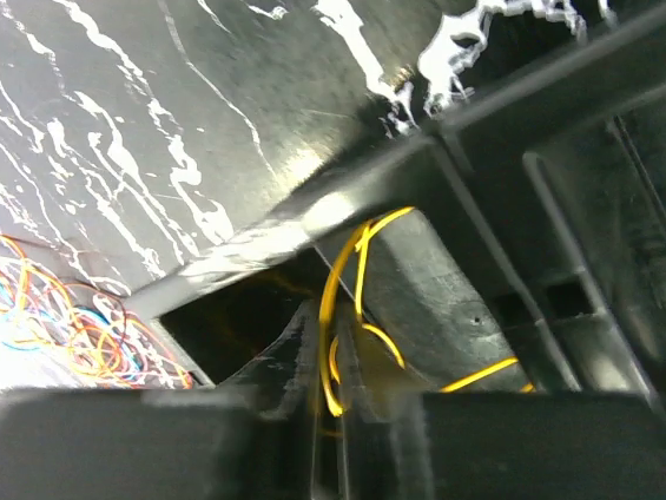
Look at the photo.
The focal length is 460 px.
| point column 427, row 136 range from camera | 0.070 m |
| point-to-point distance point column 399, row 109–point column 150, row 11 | 0.106 m |
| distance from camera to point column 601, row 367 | 0.077 m |
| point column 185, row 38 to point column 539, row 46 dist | 0.126 m |
